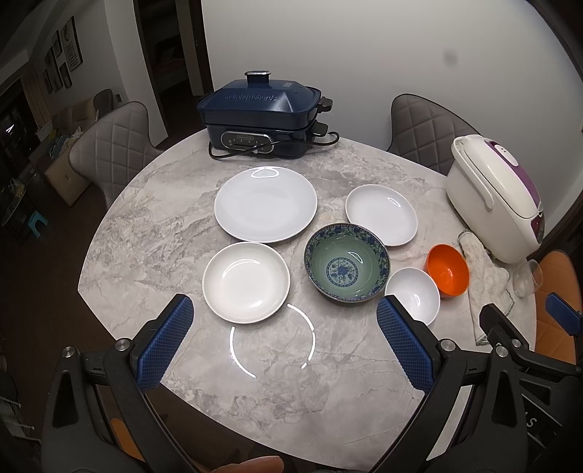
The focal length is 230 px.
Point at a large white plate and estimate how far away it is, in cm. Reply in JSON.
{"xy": [266, 204], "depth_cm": 51.3}
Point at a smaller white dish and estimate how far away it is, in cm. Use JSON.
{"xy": [246, 279], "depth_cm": 41.7}
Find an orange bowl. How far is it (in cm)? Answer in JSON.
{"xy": [446, 266], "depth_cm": 39.8}
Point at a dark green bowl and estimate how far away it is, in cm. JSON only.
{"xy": [347, 263], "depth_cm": 41.3}
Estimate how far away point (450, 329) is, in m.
0.331
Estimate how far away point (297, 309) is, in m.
0.384
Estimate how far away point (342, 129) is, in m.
1.012
